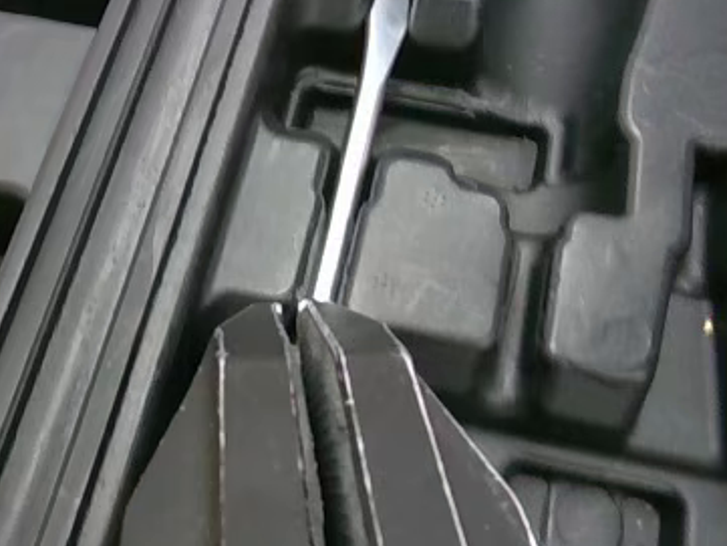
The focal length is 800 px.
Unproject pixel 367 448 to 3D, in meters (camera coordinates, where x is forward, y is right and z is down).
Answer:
(0.065, 0.000, 0.014)

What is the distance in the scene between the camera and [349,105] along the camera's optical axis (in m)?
0.127

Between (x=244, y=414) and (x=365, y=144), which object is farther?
(x=365, y=144)

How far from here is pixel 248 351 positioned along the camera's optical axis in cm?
8.5

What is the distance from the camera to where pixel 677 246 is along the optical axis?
0.363 ft

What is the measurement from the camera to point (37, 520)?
0.261 feet

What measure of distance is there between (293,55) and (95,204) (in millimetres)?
44

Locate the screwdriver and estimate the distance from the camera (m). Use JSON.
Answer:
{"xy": [357, 133], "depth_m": 0.119}

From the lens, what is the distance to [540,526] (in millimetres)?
100

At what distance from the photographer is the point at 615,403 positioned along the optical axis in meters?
0.102

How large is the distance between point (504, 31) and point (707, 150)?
0.037m

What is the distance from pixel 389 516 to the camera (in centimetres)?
6.0

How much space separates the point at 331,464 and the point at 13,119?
0.078 meters

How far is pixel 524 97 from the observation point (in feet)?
0.425

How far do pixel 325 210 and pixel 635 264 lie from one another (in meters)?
0.041

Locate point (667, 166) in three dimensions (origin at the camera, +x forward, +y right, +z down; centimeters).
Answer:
(11.7, 4.2, -1.5)

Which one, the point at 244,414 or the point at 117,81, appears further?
the point at 117,81

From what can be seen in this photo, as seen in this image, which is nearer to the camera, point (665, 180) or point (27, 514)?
point (27, 514)
